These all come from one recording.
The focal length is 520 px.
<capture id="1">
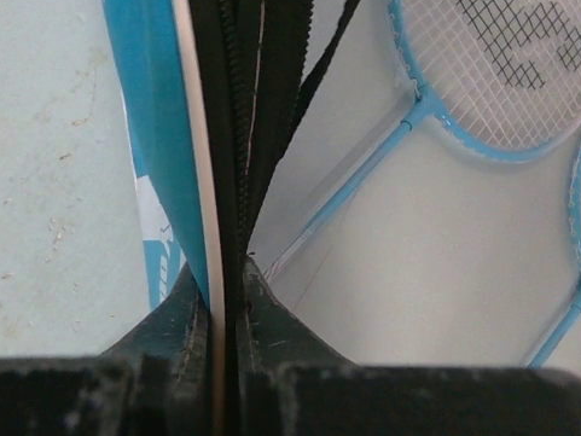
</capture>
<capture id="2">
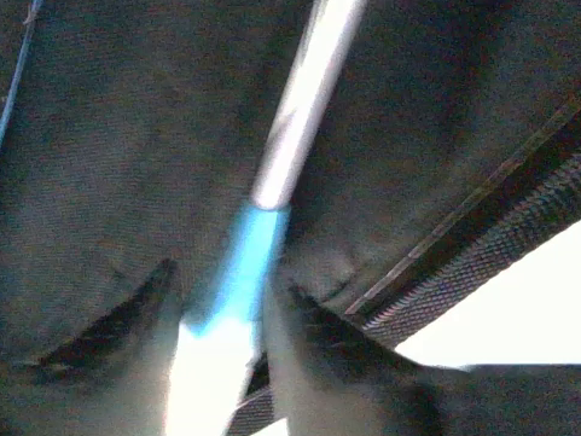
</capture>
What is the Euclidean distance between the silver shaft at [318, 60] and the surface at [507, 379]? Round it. 6 inches
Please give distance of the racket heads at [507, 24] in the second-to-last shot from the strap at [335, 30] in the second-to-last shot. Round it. 6 inches
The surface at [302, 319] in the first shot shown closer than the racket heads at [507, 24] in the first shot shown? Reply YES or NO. YES
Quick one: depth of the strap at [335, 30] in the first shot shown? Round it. 12 inches
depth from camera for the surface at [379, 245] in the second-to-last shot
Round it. 13 inches
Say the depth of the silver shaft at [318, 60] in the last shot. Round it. 7 inches
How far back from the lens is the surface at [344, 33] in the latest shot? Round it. 7 inches
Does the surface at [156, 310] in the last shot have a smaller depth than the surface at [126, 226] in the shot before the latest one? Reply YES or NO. YES
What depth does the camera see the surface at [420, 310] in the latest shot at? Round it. 7 inches
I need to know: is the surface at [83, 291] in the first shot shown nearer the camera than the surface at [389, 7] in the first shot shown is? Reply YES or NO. YES
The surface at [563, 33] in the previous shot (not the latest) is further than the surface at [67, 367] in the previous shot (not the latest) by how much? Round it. 15 inches
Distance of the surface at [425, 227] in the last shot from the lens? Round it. 7 inches
